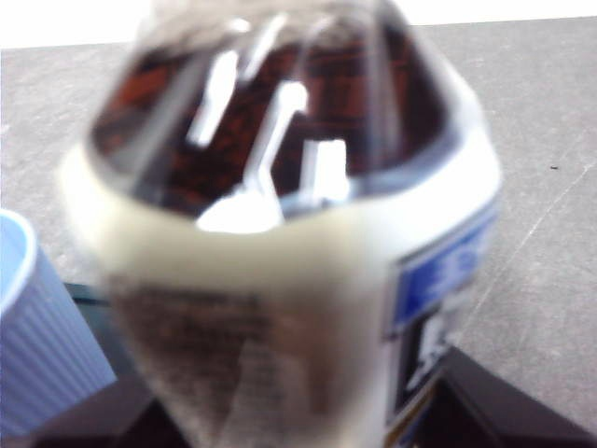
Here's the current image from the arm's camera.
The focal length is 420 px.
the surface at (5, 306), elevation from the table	11 centimeters
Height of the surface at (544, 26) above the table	0 centimeters
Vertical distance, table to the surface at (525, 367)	0 centimeters
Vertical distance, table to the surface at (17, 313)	10 centimeters
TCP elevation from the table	9 centimeters
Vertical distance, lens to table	20 centimeters
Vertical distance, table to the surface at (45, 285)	10 centimeters
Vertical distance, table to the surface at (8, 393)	8 centimeters
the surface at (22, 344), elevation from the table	9 centimeters
